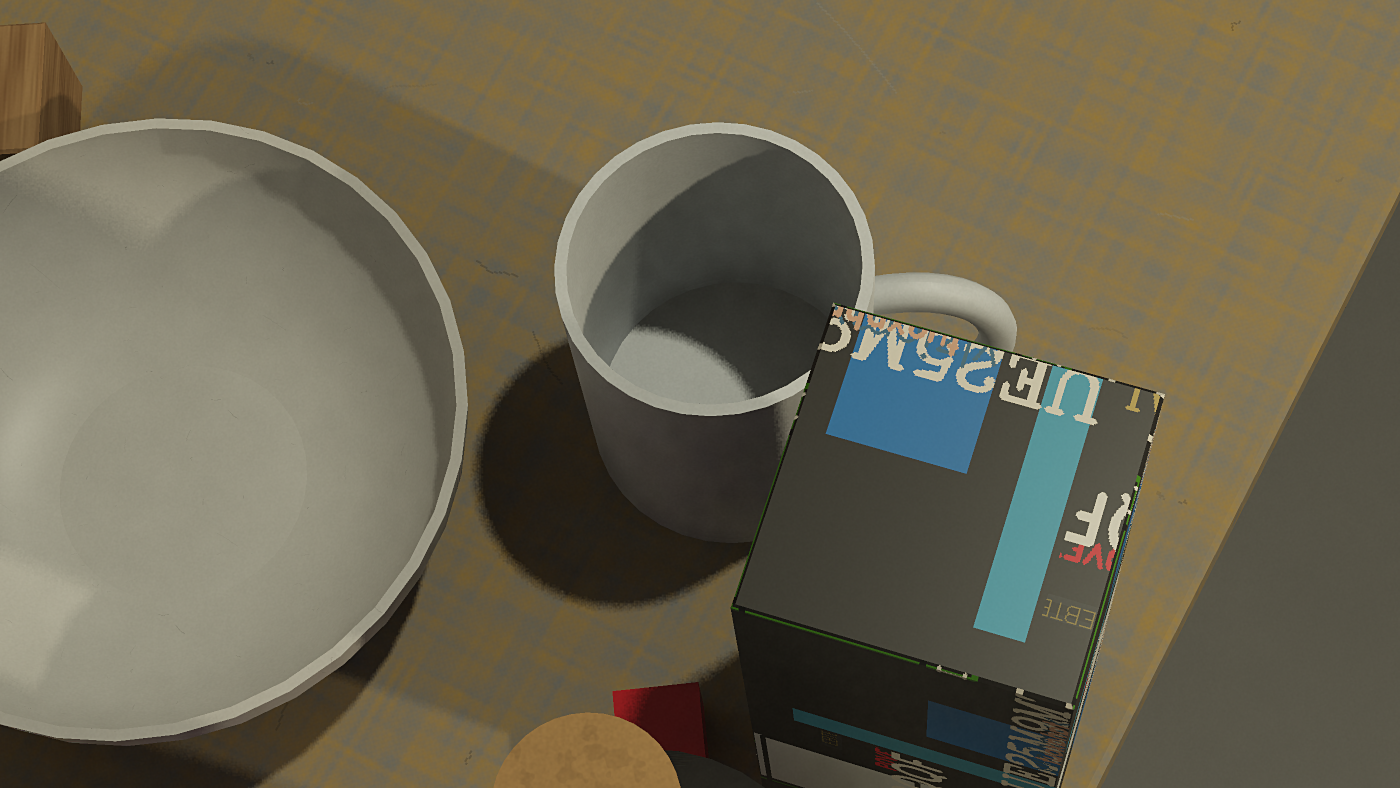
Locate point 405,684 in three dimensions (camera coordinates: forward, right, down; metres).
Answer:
(0.758, -0.080, 0.079)

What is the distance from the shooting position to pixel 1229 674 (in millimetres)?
1607

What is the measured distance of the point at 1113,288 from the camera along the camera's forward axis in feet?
2.583

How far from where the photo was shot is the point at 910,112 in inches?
31.94

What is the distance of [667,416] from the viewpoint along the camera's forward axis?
68.1cm

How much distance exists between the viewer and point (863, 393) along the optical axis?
1.872ft

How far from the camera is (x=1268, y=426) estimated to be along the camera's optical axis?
2.524 feet

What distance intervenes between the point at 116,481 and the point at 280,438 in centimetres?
4.7

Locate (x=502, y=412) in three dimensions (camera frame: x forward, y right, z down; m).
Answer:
(0.785, -0.056, 0.005)

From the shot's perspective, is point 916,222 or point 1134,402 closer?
point 1134,402

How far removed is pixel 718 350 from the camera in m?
0.783

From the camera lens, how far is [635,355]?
78.4 cm

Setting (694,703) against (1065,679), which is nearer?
(1065,679)

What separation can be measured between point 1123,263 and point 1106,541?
246 millimetres

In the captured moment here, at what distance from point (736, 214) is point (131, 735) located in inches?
8.20

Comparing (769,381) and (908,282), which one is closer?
(908,282)
